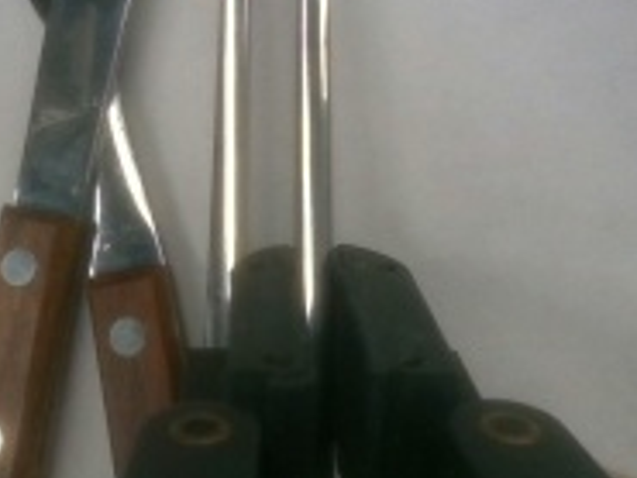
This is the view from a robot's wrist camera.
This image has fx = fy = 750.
**Question:** Tell me the distance between point (46,276) and the knife at (94,12). A rough figure will do. Tell me briefly.
**Answer:** Estimated: 44 millimetres.

**Question:** How much distance separates the camera from point (80,324)? A rough figure will do. Tell me briefly.
**Answer:** 119 millimetres or so.

**Question:** Find the depth of point (46,276). A rough figure will do. Tell me briefly.
**Answer:** 113 millimetres, roughly.

